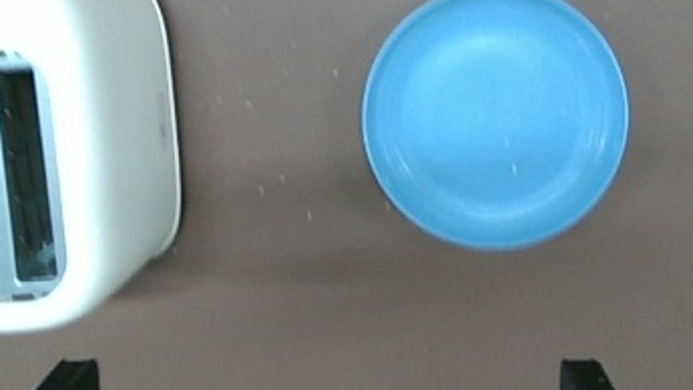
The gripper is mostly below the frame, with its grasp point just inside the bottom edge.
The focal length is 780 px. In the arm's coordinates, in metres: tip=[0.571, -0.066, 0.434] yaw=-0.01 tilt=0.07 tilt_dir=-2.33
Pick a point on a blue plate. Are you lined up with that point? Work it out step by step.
Blue plate: pixel (493, 103)
Where the gripper would land: (395, 84)
Offset right in the image ≈ 0.074 m
Offset up in the image ≈ -0.017 m
Image right, in the arm's axes = (cos(yaw), sin(yaw)) = (cos(-0.01), sin(-0.01)) = (1.000, -0.010)
Image up, in the arm's axes = (-sin(yaw), cos(yaw)) = (0.010, 1.000)
Move = offset right * image right + offset up * image up = 0.074 * (1.000, -0.010) + (-0.017) * (0.010, 1.000) = (0.074, -0.018) m
Goal = tip + move = (0.571, -0.066) + (0.074, -0.018) = (0.645, -0.084) m
Length of the move = sqrt(0.074^2 + (-0.018)^2) = 0.076 m
Lined up (within 0.02 m)? 0.076 >= 0.02, so no
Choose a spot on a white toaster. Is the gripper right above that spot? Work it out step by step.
White toaster: pixel (25, 87)
Where the gripper would land: (395, 84)
Offset right in the image ≈ -0.226 m
Offset up in the image ≈ 0.019 m
Image right, in the arm's axes = (cos(yaw), sin(yaw)) = (cos(-0.01), sin(-0.01)) = (1.000, -0.010)
Image up, in the arm's axes = (-sin(yaw), cos(yaw)) = (0.010, 1.000)
Move = offset right * image right + offset up * image up = -0.226 * (1.000, -0.010) + 0.019 * (0.010, 1.000) = (-0.226, 0.021) m
Goal = tip + move = (0.571, -0.066) + (-0.226, 0.021) = (0.345, -0.045) m
Length of the move = sqrt((-0.226)^2 + 0.021^2) = 0.227 m
Lined up (within 0.02 m)? 0.227 >= 0.02, so no
